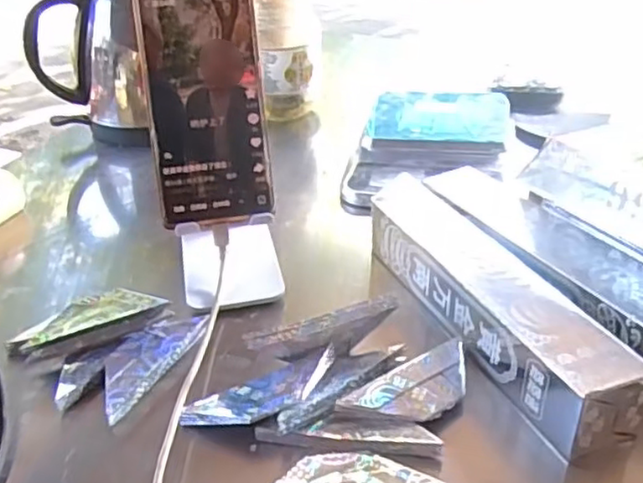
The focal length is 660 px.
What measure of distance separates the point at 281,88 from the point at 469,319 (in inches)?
13.94

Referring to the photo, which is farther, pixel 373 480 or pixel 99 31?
pixel 99 31

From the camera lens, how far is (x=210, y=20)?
1.329 ft

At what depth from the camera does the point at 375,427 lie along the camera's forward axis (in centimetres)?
32.6

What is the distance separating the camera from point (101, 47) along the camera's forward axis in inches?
23.98

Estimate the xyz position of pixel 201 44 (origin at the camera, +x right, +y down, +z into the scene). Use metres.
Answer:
(-0.074, -0.122, 0.407)

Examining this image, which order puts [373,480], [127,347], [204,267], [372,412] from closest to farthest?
1. [373,480]
2. [372,412]
3. [127,347]
4. [204,267]

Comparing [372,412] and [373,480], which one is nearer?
[373,480]

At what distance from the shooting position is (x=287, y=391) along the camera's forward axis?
1.105 feet

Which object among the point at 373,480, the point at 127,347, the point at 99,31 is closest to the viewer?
the point at 373,480

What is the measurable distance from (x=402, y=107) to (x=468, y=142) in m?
0.09

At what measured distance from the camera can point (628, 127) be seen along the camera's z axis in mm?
529

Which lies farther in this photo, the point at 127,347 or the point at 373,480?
the point at 127,347

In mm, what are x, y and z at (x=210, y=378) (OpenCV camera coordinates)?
(-65, 81, 386)

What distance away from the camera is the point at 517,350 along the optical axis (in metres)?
0.33

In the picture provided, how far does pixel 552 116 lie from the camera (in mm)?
641

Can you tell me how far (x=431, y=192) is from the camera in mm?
456

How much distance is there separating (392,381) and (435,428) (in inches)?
1.21

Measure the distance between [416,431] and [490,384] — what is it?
62 millimetres

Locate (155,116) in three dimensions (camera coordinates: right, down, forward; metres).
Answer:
(-0.104, -0.079, 0.410)

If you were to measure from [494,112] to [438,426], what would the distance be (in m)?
0.33

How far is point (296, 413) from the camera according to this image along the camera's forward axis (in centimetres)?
32.1

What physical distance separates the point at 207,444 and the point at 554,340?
7.10 inches
